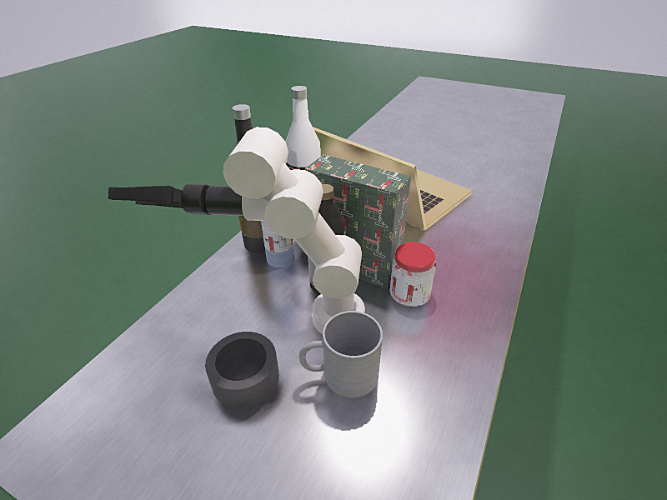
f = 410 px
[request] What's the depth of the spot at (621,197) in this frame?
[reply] Around 2259 mm.
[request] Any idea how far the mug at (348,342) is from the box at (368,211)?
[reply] Around 223 mm.
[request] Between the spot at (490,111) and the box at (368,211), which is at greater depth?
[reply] The spot at (490,111).
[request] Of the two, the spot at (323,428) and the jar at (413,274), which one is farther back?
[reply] The jar at (413,274).
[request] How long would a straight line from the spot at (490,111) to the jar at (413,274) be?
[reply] Around 1074 mm.
